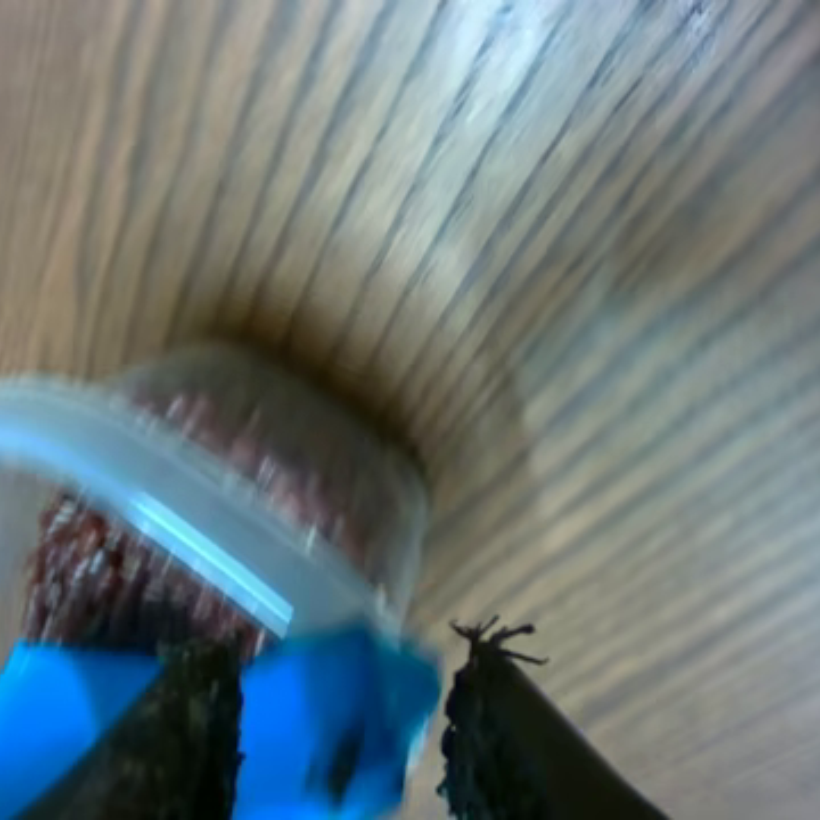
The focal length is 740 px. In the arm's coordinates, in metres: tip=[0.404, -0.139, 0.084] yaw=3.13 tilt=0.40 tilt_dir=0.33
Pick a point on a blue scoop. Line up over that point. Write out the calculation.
Blue scoop: pixel (342, 691)
Spot straight below the gripper: (507, 365)
Offset right in the picture ~ -0.004 m
Offset up in the picture ~ -0.011 m
Picture right, in the arm's axes = (cos(yaw), sin(yaw)) = (cos(3.13), sin(3.13)) = (-1.000, 0.012)
Picture up, in the arm's axes = (-sin(yaw), cos(yaw)) = (-0.012, -1.000)
Move = offset right * picture right + offset up * picture up = -0.004 * (-1.000, 0.012) + (-0.011) * (-0.012, -1.000) = (0.004, 0.011) m
Goal = tip + move = (0.404, -0.139) + (0.004, 0.011) = (0.408, -0.128) m
Distance to move = sqrt(0.004**2 + 0.011**2) = 0.012 m
Lined up to begin with (within 0.02 m)? 0.012 < 0.02, so yes
